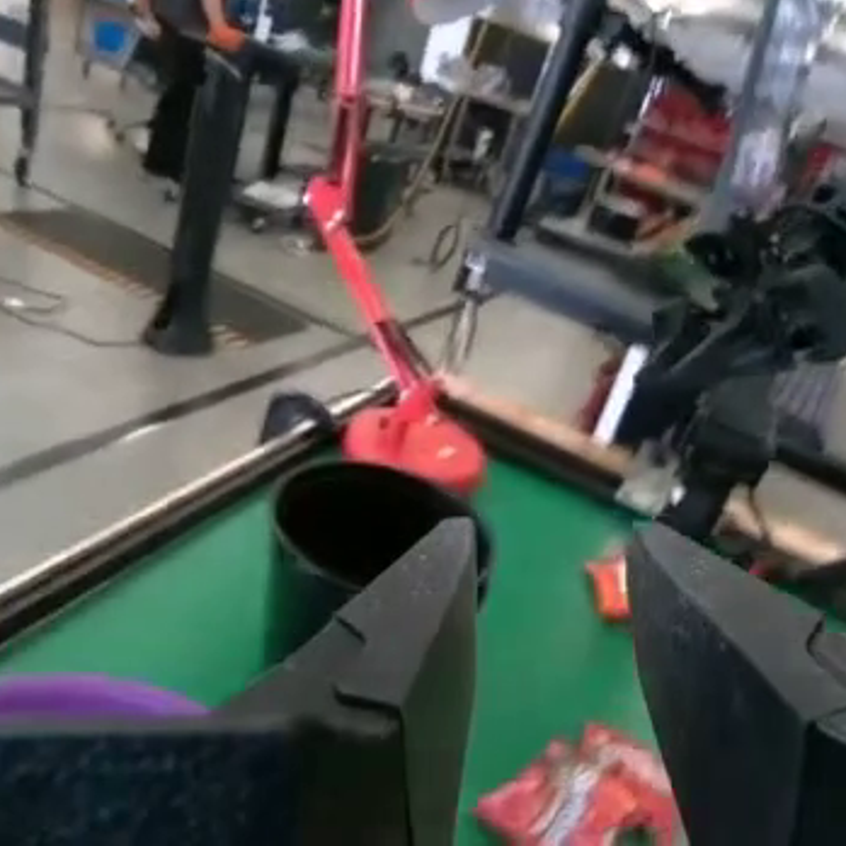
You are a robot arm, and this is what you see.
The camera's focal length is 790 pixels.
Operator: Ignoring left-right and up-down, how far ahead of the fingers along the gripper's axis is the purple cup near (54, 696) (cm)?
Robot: That'd be 14.0 centimeters.
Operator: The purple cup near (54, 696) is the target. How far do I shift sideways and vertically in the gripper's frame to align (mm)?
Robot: Go 170 millimeters to the left and 141 millimeters down.
